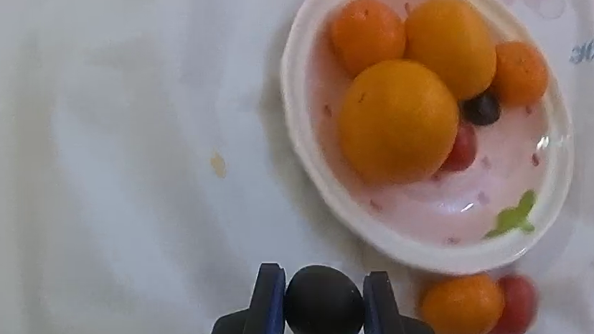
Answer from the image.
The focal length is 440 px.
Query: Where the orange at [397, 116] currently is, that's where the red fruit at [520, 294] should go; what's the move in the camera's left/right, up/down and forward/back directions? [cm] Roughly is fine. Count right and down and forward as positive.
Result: [-8, -10, -3]
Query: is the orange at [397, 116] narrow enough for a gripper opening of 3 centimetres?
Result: no
